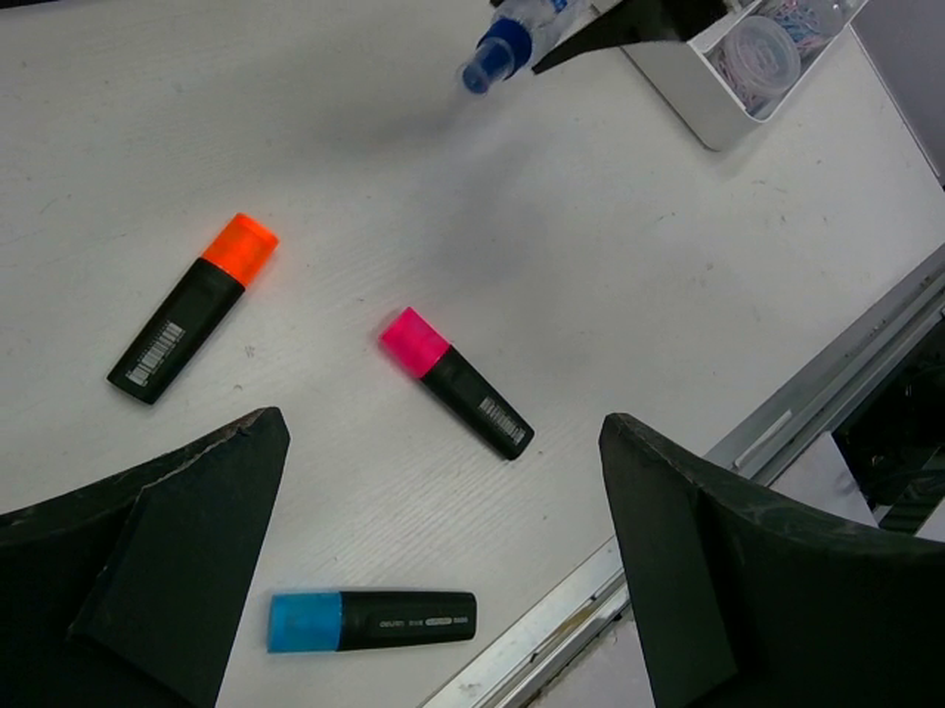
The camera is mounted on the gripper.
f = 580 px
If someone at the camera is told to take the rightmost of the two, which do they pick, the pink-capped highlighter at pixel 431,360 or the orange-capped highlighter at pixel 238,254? the pink-capped highlighter
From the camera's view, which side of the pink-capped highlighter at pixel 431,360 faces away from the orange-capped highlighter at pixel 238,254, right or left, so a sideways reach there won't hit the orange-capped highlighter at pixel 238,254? right
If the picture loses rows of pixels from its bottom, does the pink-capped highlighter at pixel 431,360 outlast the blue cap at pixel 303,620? yes
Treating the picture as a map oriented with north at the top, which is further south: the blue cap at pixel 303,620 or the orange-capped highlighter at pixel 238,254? the blue cap
